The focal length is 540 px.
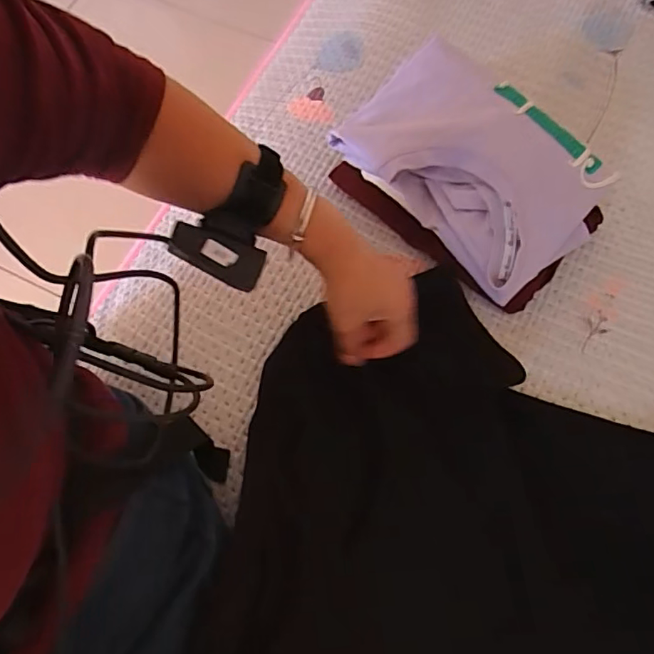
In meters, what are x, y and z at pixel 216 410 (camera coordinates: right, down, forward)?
(-0.107, 0.082, 0.527)

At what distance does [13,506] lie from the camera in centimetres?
21.9

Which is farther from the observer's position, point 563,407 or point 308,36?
point 308,36

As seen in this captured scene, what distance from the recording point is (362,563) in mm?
465

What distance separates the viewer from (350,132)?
1.740ft

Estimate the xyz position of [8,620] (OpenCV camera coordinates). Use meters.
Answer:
(-0.162, 0.150, 0.275)

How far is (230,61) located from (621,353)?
1265mm

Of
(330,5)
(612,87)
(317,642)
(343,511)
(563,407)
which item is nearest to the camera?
(317,642)

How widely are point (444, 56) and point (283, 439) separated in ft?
1.35

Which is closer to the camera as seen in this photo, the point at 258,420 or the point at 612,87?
the point at 258,420

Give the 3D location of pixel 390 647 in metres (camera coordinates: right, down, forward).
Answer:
(0.051, 0.261, 0.441)

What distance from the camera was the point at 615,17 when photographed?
711mm

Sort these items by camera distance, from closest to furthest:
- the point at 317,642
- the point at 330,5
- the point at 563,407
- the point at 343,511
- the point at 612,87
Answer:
the point at 317,642
the point at 343,511
the point at 563,407
the point at 612,87
the point at 330,5

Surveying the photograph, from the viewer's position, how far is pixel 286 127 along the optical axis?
24.88 inches

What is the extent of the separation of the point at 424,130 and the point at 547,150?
0.376 feet

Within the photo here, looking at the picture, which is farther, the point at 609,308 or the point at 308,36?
the point at 308,36

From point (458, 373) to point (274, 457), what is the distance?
0.624 ft

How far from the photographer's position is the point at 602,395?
1.749 feet

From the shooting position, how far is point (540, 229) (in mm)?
508

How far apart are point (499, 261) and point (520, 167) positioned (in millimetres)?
87

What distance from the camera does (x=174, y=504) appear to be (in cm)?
39.4

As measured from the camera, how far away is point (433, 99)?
0.53m

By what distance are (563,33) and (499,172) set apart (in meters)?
0.33
